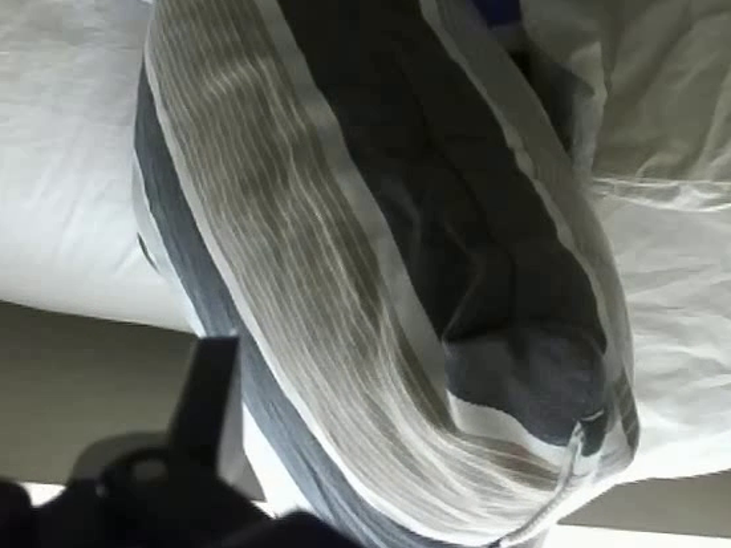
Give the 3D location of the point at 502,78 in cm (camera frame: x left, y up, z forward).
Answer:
(-7.0, 10.0, 50.0)

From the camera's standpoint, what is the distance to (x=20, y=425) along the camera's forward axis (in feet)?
2.743

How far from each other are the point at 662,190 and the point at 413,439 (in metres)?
0.206

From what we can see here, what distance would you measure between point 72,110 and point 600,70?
1.242 feet

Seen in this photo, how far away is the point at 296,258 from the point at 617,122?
18.4 cm

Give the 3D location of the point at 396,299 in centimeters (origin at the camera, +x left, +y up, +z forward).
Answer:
(-1.1, -0.9, 37.0)

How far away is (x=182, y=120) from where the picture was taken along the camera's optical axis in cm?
49.5

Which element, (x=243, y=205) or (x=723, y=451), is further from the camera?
(x=723, y=451)

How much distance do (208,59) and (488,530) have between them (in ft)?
0.870

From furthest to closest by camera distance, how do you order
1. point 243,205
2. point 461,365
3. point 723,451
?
point 723,451 → point 243,205 → point 461,365

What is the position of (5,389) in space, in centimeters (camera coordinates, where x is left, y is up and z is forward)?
(32.1, -10.3, 85.7)

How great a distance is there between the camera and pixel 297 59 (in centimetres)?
45.4

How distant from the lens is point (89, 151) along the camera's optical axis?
2.374ft

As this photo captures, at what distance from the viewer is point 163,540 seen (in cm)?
10.2

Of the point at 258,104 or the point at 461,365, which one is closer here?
the point at 461,365

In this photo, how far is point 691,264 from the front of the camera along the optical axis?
63.1cm

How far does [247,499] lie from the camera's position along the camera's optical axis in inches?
4.24

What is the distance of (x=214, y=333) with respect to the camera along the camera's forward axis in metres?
0.493

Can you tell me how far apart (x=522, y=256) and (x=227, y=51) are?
0.653ft

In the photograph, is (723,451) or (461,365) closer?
(461,365)

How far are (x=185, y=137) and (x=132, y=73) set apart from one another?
9.06 inches

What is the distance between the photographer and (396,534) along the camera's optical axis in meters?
0.412

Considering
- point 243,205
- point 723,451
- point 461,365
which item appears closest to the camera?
point 461,365
